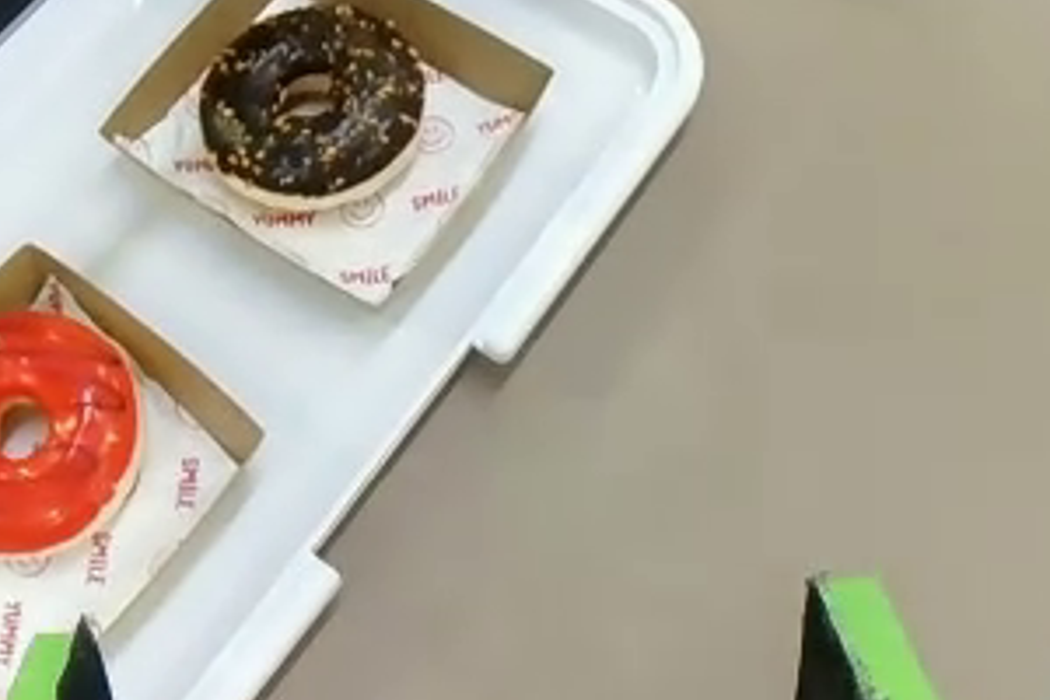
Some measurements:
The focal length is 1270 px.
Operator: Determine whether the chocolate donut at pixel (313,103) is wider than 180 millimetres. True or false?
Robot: false
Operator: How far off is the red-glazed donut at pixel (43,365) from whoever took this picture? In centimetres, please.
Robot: 45.0 centimetres
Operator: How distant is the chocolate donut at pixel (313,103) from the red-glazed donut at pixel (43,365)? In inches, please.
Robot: 6.0 inches
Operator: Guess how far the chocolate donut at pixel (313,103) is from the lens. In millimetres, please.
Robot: 514 millimetres
